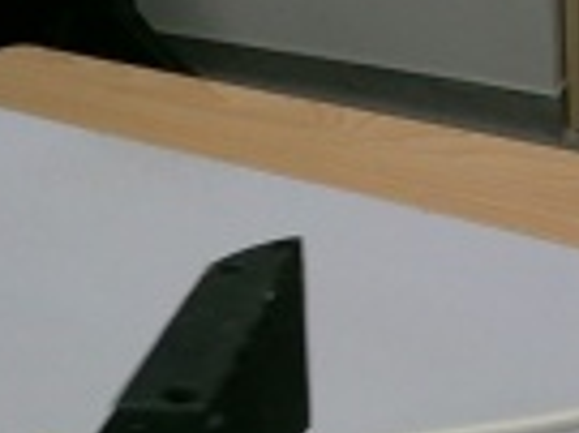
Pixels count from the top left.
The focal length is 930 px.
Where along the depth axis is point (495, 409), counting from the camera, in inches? 11.9 in.
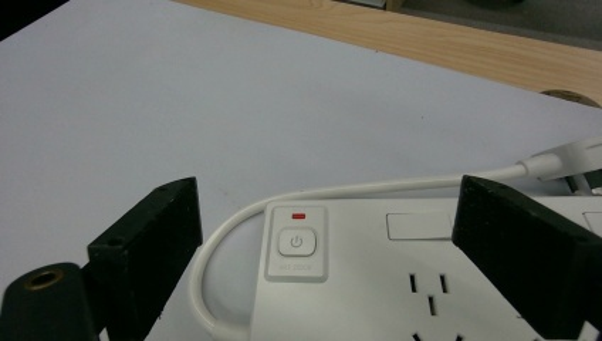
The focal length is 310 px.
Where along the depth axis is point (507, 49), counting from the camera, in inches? 10.9 in.
